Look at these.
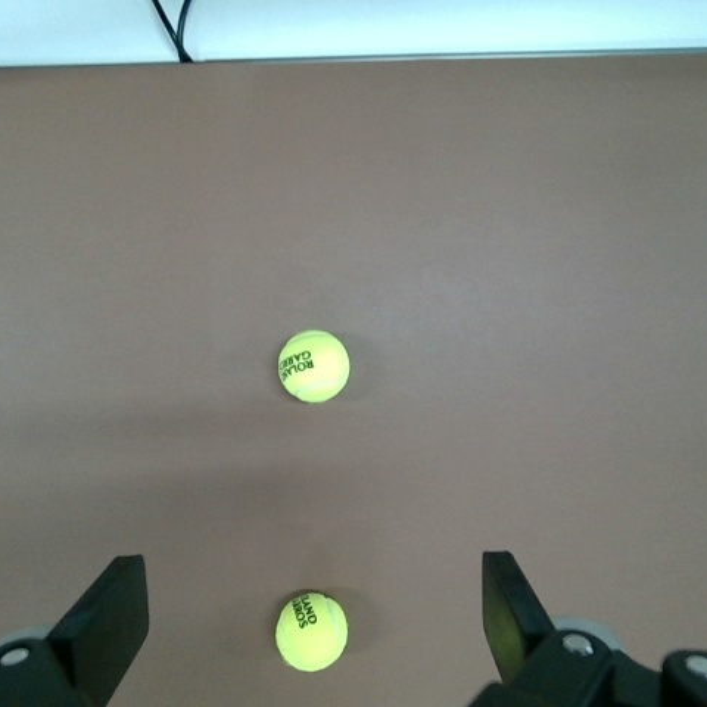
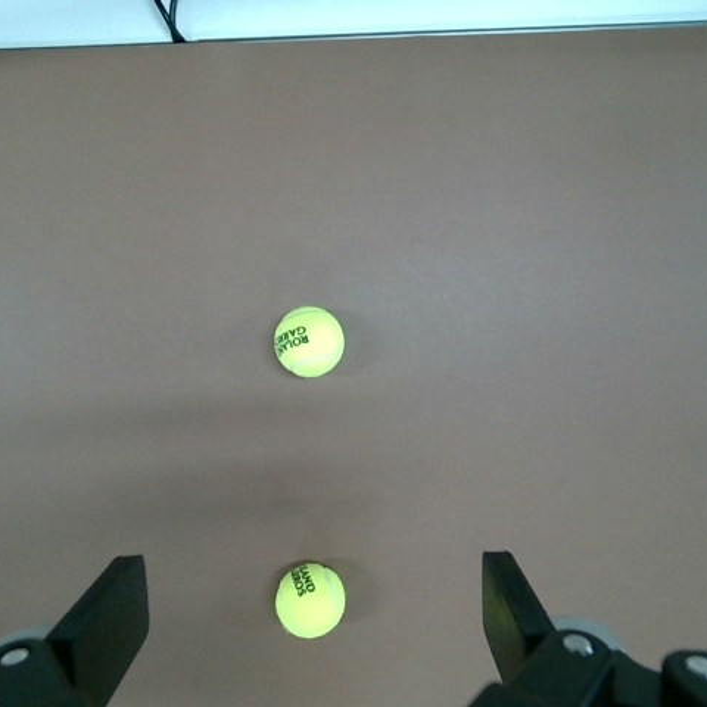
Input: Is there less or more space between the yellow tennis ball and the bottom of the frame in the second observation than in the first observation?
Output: More
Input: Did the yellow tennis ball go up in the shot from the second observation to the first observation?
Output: No
